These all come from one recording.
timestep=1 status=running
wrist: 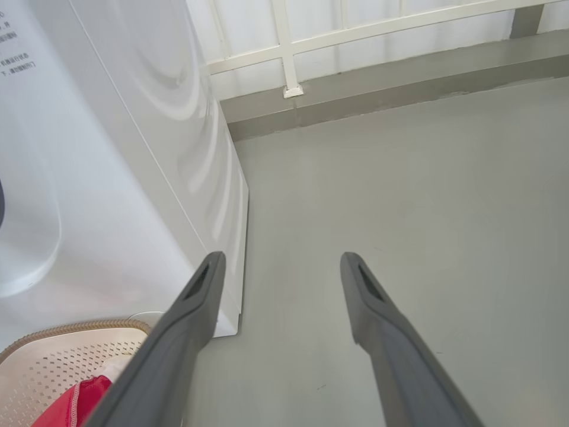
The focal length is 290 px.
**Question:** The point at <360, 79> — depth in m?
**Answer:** 1.064 metres

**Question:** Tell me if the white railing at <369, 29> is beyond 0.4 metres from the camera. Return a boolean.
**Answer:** true

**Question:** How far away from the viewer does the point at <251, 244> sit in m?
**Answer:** 0.659 metres

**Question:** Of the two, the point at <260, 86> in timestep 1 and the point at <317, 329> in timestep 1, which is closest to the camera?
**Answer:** the point at <317, 329> in timestep 1

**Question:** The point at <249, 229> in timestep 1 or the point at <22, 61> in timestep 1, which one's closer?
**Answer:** the point at <22, 61> in timestep 1

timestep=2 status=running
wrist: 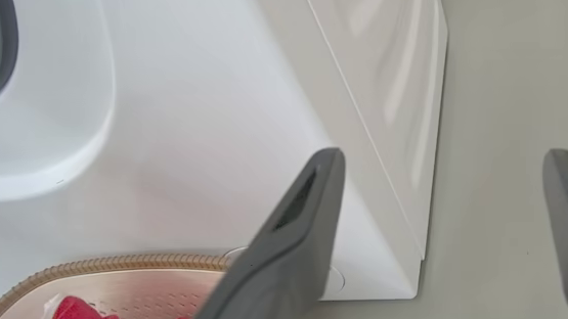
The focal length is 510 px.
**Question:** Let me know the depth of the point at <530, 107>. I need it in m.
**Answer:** 0.562 metres

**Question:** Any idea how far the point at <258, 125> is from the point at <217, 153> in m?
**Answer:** 0.047 metres

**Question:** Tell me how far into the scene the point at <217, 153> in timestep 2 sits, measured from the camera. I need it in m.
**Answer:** 0.354 metres

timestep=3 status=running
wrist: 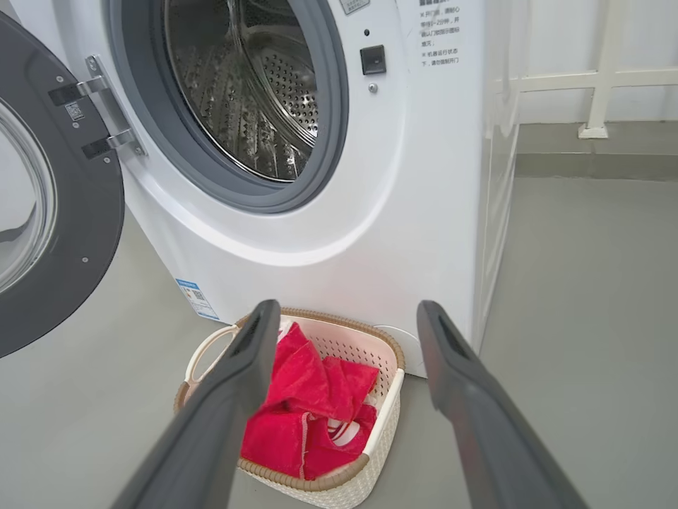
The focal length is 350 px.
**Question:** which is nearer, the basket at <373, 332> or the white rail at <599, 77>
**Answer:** the basket

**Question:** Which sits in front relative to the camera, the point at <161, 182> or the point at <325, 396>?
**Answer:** the point at <325, 396>

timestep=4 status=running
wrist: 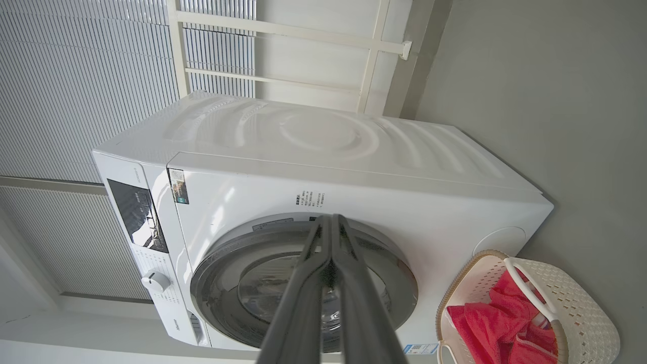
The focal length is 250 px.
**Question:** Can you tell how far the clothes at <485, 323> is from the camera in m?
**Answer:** 0.419 metres

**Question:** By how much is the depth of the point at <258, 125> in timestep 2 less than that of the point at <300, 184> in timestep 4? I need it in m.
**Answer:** 0.091 metres

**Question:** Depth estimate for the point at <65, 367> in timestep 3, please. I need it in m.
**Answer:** 0.757 metres

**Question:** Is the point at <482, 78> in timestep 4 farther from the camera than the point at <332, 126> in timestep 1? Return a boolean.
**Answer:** false

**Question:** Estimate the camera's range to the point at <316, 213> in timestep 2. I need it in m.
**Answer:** 0.086 metres

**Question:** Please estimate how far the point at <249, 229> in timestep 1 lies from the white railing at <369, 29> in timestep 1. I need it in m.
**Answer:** 0.783 metres

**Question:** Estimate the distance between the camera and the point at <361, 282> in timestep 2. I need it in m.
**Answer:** 0.459 metres

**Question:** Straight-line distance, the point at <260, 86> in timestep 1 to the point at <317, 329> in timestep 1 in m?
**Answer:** 0.904 metres

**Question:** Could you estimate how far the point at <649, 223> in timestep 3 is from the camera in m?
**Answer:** 0.736 metres

